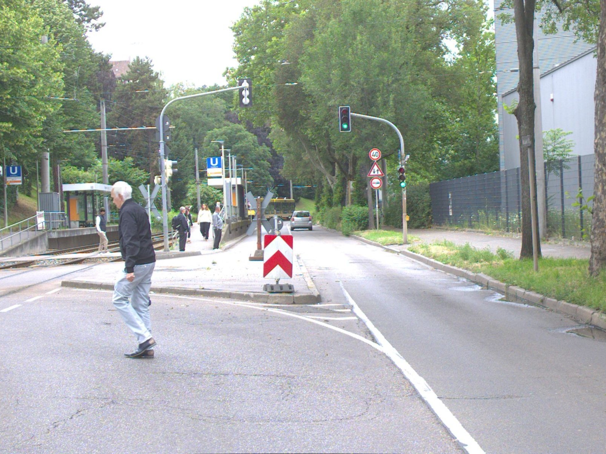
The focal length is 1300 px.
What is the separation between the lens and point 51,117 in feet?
192

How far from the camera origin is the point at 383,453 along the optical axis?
8.25 m

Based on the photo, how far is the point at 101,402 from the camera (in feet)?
33.7

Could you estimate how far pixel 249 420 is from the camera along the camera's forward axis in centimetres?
945

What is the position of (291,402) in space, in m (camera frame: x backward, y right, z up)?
(-10.39, -0.09, -1.40)

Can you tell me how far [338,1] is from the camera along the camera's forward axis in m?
74.9

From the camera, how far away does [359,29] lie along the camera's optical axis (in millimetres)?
67803

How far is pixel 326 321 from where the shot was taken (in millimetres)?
17976

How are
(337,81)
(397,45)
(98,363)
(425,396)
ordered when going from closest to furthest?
(425,396)
(98,363)
(337,81)
(397,45)

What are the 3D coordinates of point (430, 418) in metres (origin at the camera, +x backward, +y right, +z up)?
(-9.63, 0.95, -1.41)

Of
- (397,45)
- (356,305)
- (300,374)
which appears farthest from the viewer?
(397,45)

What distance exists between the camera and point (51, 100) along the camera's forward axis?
59838 millimetres

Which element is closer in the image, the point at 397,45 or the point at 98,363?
the point at 98,363

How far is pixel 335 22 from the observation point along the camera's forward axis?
2924 inches

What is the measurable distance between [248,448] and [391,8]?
6094 cm

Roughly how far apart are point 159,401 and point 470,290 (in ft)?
52.1

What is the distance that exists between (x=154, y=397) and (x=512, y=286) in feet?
50.4

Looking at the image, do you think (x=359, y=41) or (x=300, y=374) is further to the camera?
(x=359, y=41)

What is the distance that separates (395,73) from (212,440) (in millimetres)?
59612

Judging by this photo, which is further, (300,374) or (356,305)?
(356,305)

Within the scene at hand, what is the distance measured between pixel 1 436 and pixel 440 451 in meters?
2.90

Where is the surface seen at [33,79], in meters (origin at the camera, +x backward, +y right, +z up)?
(-57.65, -12.03, 6.52)

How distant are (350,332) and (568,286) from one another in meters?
5.91
